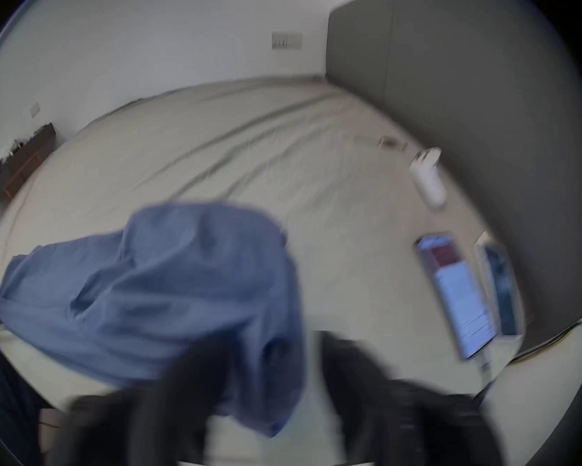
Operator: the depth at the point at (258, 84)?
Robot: Its depth is about 84.3 centimetres.
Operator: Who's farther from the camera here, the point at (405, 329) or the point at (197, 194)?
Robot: The point at (197, 194) is more distant.
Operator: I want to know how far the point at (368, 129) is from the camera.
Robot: Depth: 47.8 centimetres.
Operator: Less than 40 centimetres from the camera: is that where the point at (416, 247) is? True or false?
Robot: True
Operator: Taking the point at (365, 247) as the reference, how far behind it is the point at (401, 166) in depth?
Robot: Close to 13.4 centimetres.
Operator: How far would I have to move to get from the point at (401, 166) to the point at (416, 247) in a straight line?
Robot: Around 21.6 centimetres, point to point.
